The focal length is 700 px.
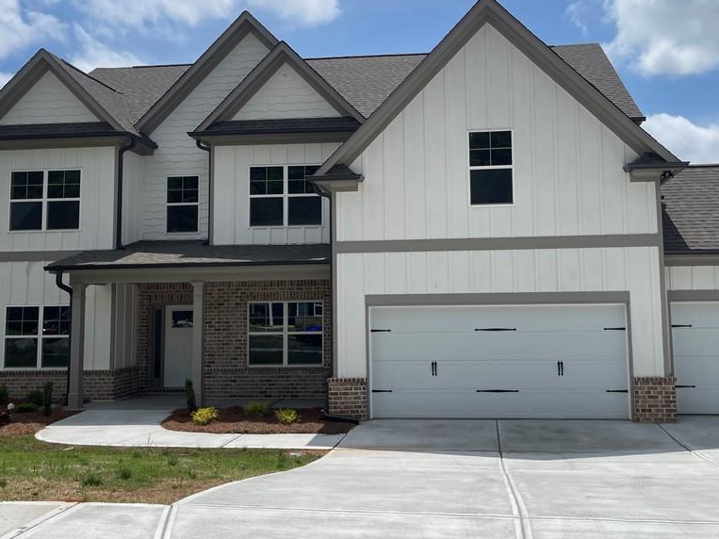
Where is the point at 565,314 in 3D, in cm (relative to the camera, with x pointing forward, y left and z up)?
(1360, -406, -88)

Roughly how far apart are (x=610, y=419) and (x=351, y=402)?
198 inches

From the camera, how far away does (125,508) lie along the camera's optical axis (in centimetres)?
755

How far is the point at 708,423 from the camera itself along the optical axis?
12862 mm

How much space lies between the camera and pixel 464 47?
13941mm

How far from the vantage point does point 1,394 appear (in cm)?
1613

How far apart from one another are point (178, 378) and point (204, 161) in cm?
568

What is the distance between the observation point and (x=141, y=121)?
18275 millimetres

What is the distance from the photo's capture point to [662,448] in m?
11.1

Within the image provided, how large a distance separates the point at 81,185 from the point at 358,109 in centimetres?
712

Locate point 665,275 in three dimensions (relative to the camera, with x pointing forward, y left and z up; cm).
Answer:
(1355, -606, -12)

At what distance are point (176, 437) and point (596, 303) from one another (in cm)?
821

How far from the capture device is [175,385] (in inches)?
733

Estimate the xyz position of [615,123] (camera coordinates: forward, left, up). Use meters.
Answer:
(13.29, -4.99, 2.83)

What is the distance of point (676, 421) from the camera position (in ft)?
42.8

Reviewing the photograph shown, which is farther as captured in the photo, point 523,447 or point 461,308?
point 461,308

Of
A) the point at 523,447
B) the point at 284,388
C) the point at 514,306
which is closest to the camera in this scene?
the point at 523,447

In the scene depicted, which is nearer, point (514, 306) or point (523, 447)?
point (523, 447)

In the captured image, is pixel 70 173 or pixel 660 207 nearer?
pixel 660 207

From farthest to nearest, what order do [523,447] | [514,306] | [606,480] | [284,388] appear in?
[284,388], [514,306], [523,447], [606,480]

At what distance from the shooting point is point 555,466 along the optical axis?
9.80 m

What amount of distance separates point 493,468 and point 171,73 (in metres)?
16.6

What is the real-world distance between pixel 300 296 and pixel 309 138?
3.83 m
